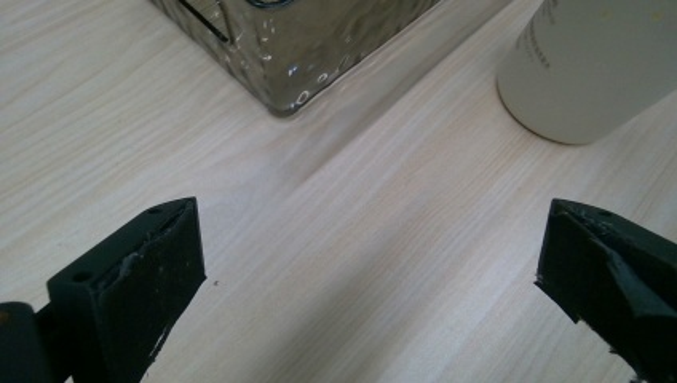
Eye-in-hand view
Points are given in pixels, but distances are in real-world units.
line length point [264, 189] to point [443, 251]	3.9 inches.
point [443, 251] camera range	7.0 inches.
point [535, 136] distance to camera	8.2 inches.
point [652, 88] observed depth	6.3 inches.
spatial distance point [626, 211] to point [498, 244]	3.2 inches.
